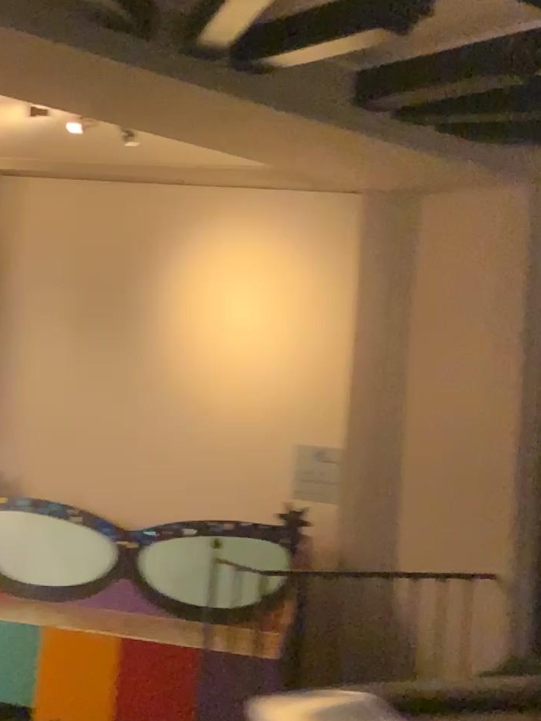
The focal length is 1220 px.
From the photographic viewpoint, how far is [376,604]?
4.86 metres

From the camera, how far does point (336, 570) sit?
5.04 metres

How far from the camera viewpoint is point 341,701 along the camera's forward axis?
66.3 inches

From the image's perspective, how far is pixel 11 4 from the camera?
138 inches

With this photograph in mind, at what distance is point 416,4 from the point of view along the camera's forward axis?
359 centimetres

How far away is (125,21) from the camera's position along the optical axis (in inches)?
147

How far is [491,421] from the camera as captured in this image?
16.6ft

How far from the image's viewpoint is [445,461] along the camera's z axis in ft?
16.8
